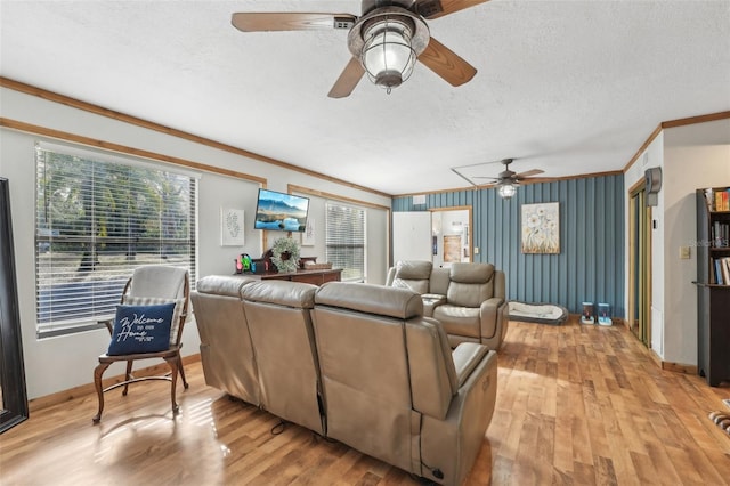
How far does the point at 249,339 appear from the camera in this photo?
211 centimetres

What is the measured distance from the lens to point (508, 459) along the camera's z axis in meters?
1.81

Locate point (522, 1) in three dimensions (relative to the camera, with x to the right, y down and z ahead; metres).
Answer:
(0.79, -1.21, 1.58)

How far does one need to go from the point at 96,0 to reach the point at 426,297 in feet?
13.3

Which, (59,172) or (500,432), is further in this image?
(59,172)

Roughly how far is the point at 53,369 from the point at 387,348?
111 inches

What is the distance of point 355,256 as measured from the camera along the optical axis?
6.34m

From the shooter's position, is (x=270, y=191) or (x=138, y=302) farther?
(x=270, y=191)

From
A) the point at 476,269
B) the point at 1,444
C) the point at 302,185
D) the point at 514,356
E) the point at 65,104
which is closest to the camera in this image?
the point at 1,444

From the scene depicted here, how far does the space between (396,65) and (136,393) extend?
3213mm

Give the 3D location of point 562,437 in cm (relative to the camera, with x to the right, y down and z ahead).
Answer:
(127, 125, 202)

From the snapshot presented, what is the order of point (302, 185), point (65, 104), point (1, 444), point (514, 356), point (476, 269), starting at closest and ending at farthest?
point (1, 444)
point (65, 104)
point (514, 356)
point (476, 269)
point (302, 185)

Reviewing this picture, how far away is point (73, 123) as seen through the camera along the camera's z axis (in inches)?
103

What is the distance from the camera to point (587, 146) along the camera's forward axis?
12.7ft

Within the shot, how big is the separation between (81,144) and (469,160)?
432 cm

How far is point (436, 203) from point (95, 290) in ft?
19.4

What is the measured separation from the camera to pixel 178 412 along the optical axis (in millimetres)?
2334

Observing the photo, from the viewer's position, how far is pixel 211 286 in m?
2.25

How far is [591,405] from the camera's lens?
2.43 meters

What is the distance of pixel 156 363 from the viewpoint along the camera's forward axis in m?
3.12

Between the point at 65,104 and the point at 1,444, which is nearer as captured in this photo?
the point at 1,444

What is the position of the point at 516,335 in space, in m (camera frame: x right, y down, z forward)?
(2.12, 1.30, 4.41)

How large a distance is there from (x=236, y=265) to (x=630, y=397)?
13.3 ft
